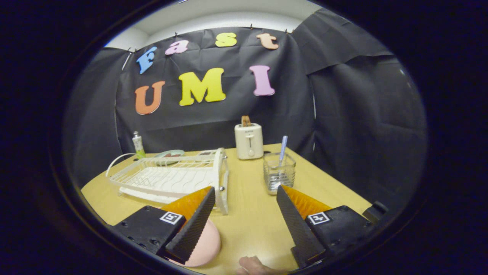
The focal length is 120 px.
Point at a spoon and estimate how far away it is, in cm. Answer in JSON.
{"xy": [283, 149], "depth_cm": 31.8}
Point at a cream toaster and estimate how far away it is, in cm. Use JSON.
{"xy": [248, 140], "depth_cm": 53.7}
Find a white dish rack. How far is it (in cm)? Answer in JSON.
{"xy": [171, 177], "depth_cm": 35.6}
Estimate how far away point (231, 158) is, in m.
0.610
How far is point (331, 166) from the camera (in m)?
0.729
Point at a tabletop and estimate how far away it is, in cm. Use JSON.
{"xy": [248, 214], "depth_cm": 22.0}
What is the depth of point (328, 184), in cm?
27.8
